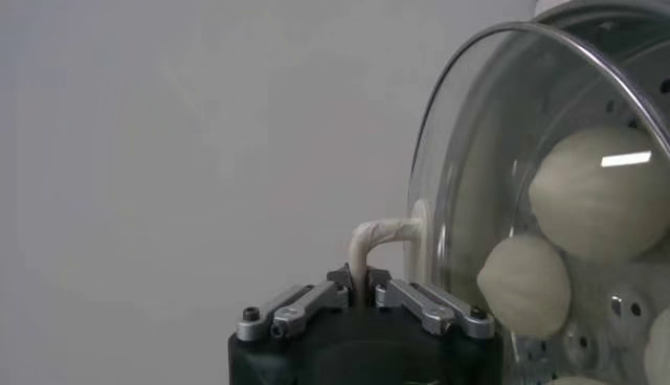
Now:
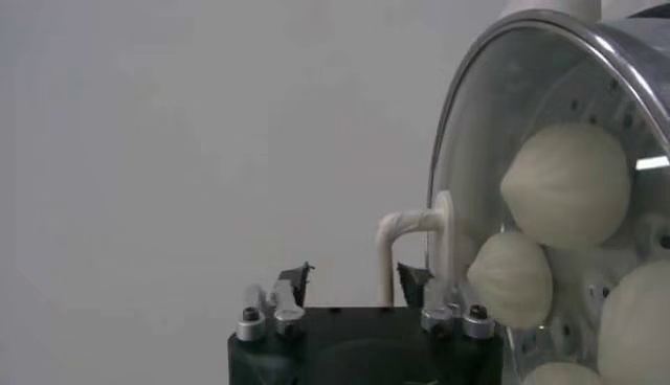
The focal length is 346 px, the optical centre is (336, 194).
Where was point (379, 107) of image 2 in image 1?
[385, 97]
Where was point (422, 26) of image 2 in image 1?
[434, 15]
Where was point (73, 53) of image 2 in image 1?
[58, 20]
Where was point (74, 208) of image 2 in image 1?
[56, 189]
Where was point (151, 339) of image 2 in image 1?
[135, 329]
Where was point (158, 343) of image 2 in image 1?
[143, 334]
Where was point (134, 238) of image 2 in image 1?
[120, 222]
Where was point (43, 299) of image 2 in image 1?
[19, 284]
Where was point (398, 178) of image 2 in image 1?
[401, 172]
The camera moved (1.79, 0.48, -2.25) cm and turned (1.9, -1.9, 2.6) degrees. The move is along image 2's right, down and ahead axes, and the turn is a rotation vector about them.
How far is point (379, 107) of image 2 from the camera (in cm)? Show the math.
In image 1: (385, 97)
Lens distortion: small
With the camera's turn undone = (385, 97) rotated by (-1.9, 1.9, -2.6) degrees = (392, 106)
Disparity in x = 392 - 379 = 13 px
Pixels from centre = 392 - 336 = 56 px
Depth = (focal length * move right - pixels from centre * move ahead) / disparity = (346 * 1.79 - 56 * (-2.25)) / 13 = (619.34 - (-126)) / 13 = 745.34 / 13 = 57.3 cm
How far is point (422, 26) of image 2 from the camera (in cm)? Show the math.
In image 1: (434, 15)
Lens distortion: small
With the camera's turn undone = (434, 15) rotated by (-1.9, 1.9, -2.6) degrees = (437, 23)
Disparity in x = 437 - 422 = 15 px
Pixels from centre = 437 - 336 = 101 px
Depth = (focal length * move right - pixels from centre * move ahead) / disparity = (346 * 1.79 - 101 * (-2.25)) / 15 = (619.34 - (-227.25)) / 15 = 846.59 / 15 = 56.4 cm
